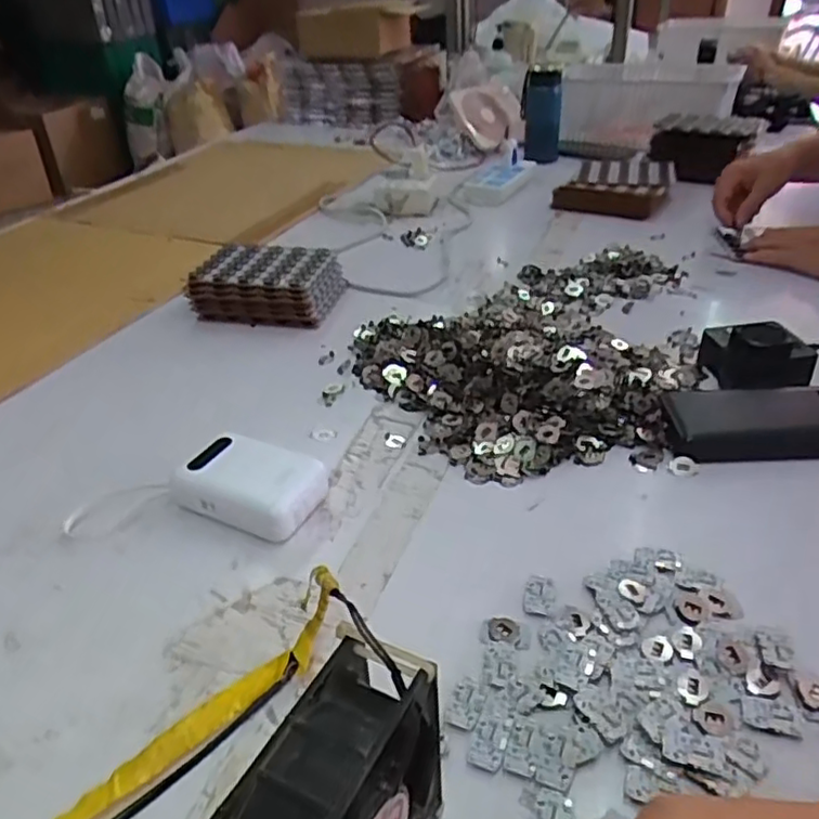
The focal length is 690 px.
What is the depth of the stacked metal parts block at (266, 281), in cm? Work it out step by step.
Opposite edges: (187, 281), (345, 290)
Real size: about 18.6 cm
Apparent size = sqrt((345 - 187)^2 + (290 - 281)^2) = 158 px
Distance = focal length * real size / apparent size = 690 * 18.6 / 158 = 81.2 cm
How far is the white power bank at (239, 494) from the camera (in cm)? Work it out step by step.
Opposite edges: (189, 459), (315, 509)
Real size: about 10.2 cm
Apparent size = sqrt((315 - 189)^2 + (509 - 459)^2) = 136 px
Distance = focal length * real size / apparent size = 690 * 10.2 / 136 = 51.7 cm
